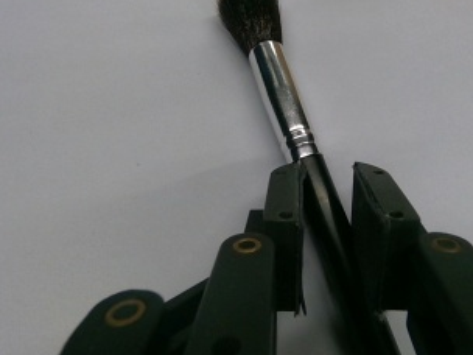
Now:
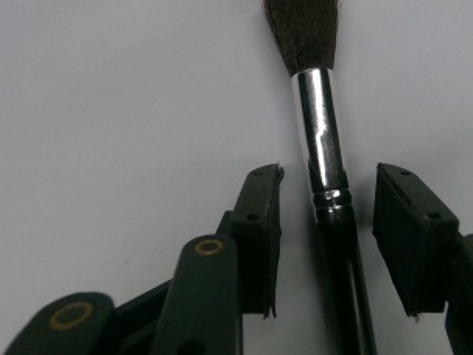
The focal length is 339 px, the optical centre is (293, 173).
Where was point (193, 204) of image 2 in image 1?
[220, 128]
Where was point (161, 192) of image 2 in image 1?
[194, 112]
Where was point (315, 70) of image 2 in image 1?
moved
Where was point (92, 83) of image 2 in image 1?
[165, 21]
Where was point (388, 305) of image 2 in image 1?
hidden
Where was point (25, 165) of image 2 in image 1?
[83, 64]
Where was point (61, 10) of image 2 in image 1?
out of view
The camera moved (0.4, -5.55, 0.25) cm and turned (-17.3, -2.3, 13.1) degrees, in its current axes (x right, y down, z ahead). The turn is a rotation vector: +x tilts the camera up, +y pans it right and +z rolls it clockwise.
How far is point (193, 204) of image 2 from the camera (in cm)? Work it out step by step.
Same point in image 1: (220, 128)
Lens distortion: small
Without the rotation = (220, 128) rotated by (17.3, 2.3, -13.1) degrees = (207, 36)
Disparity in y = 36 - 204 = -168 px
Pixels from centre = 36 - 173 = -137 px
Depth = (focal length * move down - pixels from centre * move ahead) / disparity = (339 * (-5.55) - (-137) * 0.25) / (-168) = (-1881.45 - (-34.25)) / (-168) = -1847.2 / (-168) = 11.0 cm
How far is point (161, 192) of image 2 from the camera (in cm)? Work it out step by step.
Same point in image 1: (194, 112)
Lens distortion: small
Without the rotation = (194, 112) rotated by (17.3, 2.3, -13.1) degrees = (175, 25)
Disparity in y = 25 - 192 = -167 px
Pixels from centre = 25 - 173 = -148 px
Depth = (focal length * move down - pixels from centre * move ahead) / disparity = (339 * (-5.55) - (-148) * 0.25) / (-167) = (-1881.45 - (-37)) / (-167) = -1844.45 / (-167) = 11.0 cm
